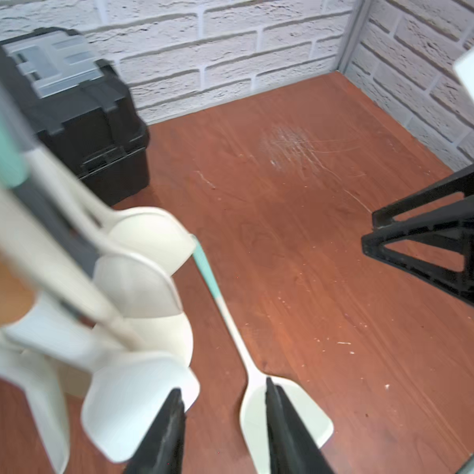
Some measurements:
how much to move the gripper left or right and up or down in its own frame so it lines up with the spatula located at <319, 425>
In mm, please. Right: 114 mm / down: 250 mm
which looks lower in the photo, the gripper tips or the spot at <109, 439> The spot at <109, 439>
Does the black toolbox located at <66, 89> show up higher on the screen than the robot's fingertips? Yes
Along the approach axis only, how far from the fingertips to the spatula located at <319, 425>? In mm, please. 138 mm
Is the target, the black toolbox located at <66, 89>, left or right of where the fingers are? Left
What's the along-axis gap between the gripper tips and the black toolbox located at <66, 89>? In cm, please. 31.1 cm
